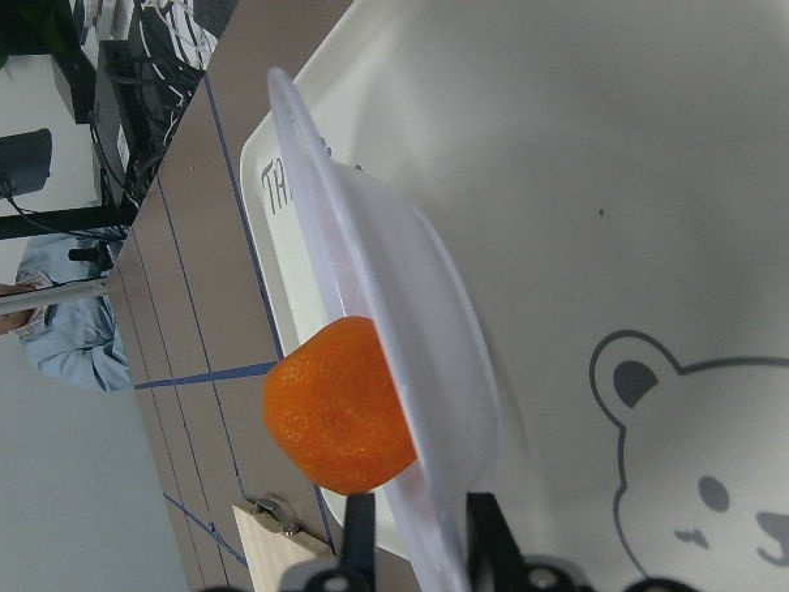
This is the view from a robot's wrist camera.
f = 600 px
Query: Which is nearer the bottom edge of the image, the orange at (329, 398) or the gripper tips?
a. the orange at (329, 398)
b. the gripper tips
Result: b
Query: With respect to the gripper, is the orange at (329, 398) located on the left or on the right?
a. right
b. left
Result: b
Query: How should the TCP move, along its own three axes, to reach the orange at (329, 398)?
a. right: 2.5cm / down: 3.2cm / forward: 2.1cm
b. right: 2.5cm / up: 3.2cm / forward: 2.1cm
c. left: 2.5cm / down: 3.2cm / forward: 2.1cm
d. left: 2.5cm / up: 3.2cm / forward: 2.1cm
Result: d
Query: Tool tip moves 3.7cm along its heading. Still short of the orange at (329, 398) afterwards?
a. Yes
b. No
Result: b
